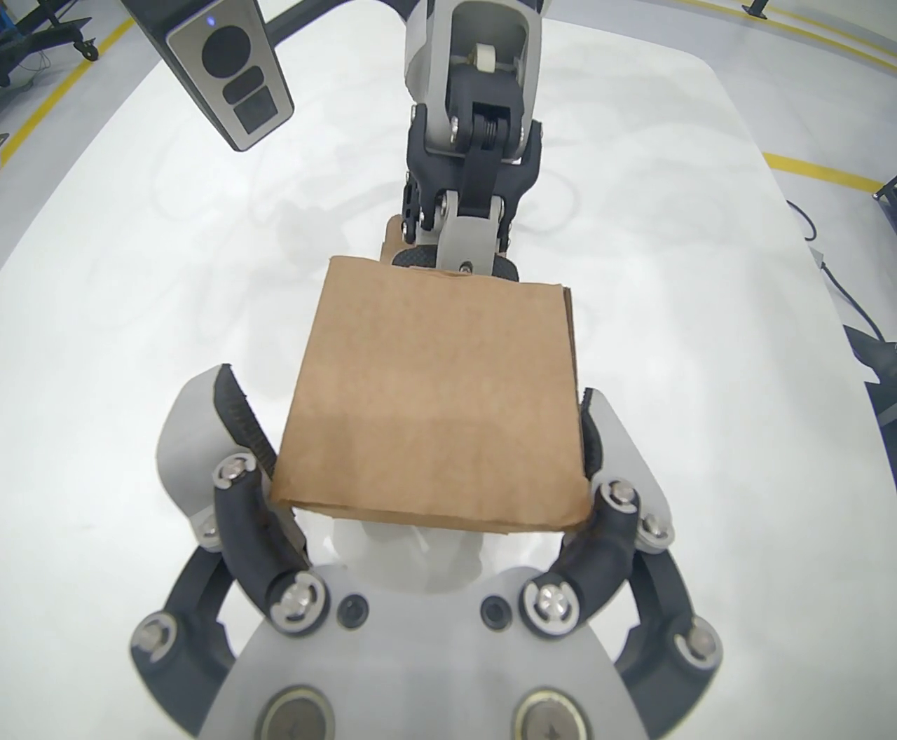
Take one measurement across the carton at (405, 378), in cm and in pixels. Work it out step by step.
Real span: about 8.4 cm
Endpoints: (305, 353), (579, 422)
Span in pixels = sqrt((579 - 305)^2 + (422 - 353)^2) = 283 px
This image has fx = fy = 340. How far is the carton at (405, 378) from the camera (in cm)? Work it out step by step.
Depth = focal length * real span / span in pixels = 340 * 8.4 / 283 = 10.1 cm
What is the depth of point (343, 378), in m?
0.097
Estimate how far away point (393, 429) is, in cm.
9.3
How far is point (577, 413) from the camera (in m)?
0.101
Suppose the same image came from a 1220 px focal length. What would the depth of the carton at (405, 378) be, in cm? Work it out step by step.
Depth = focal length * real span / span in pixels = 1220 * 8.4 / 283 = 36.2 cm
